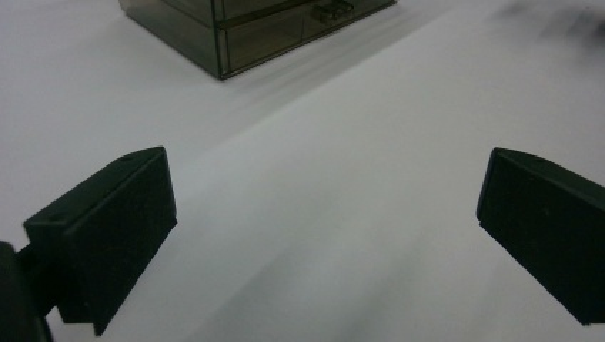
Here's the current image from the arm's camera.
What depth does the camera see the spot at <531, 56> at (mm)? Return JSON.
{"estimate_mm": 281}
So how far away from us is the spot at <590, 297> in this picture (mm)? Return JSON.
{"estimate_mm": 62}
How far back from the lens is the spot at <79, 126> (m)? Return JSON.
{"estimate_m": 0.173}
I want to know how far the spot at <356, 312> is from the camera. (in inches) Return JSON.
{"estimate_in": 4.6}
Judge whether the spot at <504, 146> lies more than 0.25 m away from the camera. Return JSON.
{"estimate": false}
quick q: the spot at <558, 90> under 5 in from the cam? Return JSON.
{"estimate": false}
